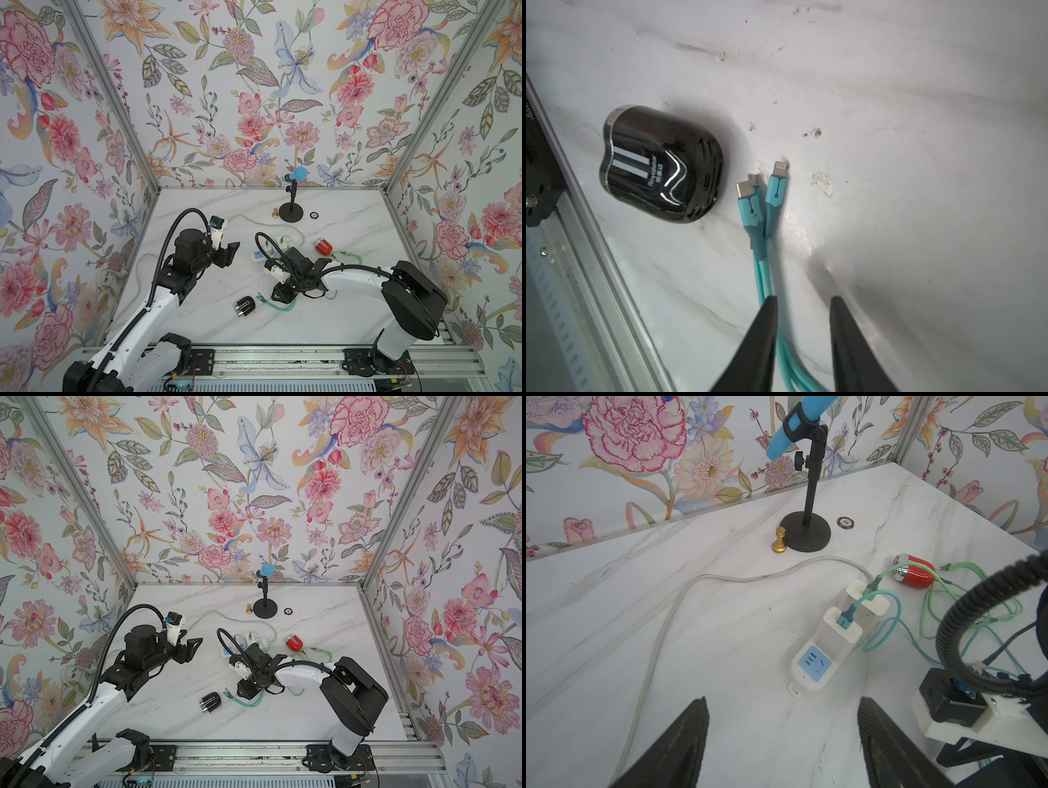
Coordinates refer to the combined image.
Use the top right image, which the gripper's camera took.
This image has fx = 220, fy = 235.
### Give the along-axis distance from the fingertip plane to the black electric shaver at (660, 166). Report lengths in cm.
It's 4.2 centimetres.

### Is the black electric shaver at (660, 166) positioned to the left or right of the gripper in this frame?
Easy: left.

